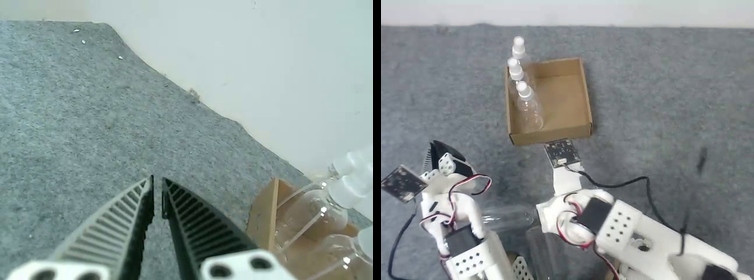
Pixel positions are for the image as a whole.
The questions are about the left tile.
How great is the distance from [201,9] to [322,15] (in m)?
0.202

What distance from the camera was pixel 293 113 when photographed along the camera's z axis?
1.512 ft

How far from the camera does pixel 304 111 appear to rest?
450mm

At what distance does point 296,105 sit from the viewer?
1.486ft

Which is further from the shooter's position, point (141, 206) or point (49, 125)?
point (49, 125)

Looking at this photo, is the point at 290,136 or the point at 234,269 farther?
the point at 290,136

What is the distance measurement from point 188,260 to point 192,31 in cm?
48.5

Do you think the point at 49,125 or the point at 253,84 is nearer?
the point at 49,125

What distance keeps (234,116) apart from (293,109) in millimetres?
110

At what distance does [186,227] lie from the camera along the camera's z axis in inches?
3.79

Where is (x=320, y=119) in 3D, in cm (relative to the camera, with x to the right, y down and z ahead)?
(22.6, -4.0, 44.1)

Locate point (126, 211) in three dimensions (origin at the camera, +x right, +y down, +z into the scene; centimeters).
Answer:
(-2.3, 2.6, 10.1)

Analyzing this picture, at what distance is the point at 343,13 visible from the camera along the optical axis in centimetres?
37.0

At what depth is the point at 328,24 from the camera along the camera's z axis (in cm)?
38.5

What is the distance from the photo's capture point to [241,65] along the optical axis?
1.555 feet

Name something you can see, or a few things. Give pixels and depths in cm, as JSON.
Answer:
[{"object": "bare pale wall", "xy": [262, 58], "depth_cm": 45.2}]

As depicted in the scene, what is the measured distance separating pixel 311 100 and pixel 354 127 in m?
0.077

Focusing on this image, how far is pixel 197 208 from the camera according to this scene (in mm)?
105
